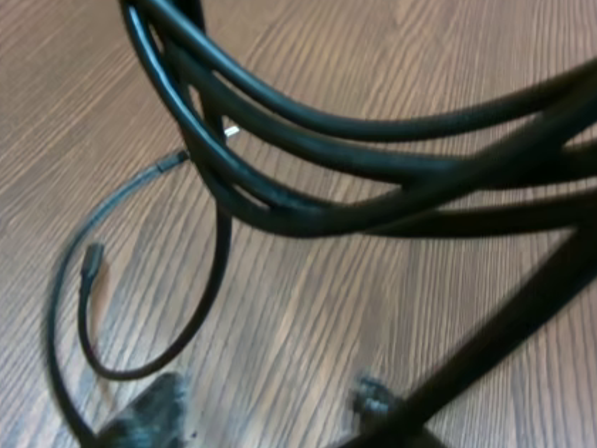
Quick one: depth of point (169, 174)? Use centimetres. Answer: Maybe 35.9 centimetres.
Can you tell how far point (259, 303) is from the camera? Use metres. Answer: I'd say 0.315 metres.
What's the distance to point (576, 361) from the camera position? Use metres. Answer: Depth: 0.342 metres.
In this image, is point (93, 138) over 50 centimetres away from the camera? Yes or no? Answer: no
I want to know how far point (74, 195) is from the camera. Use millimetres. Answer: Point (74, 195) sits about 332 millimetres away.
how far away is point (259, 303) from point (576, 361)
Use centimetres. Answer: The distance is about 23.6 centimetres.
